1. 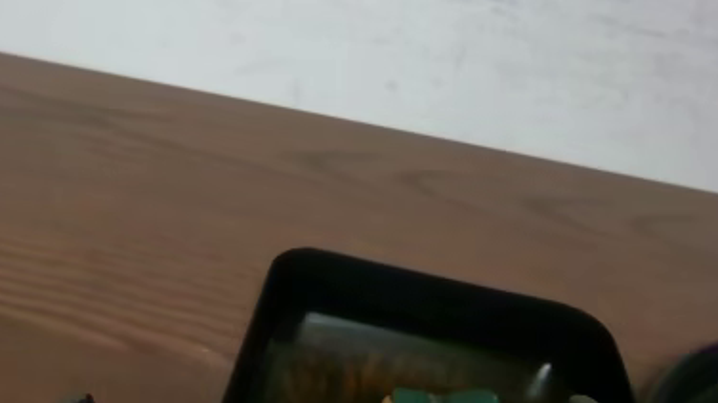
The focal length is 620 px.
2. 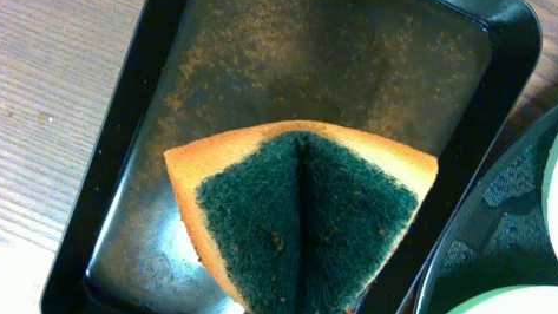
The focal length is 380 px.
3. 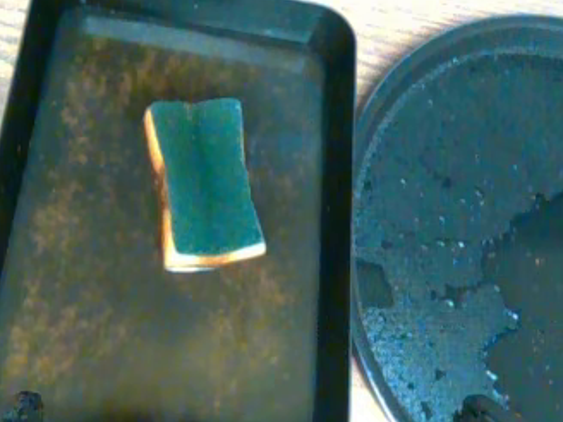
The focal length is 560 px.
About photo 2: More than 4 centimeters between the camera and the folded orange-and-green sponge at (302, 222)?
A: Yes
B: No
A
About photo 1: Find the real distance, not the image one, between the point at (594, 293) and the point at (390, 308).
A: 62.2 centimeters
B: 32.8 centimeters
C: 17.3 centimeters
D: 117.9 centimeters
C
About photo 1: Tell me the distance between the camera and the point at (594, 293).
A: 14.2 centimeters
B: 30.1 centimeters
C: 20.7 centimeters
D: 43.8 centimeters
D
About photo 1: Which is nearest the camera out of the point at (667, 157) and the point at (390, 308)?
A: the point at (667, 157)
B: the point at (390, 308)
B
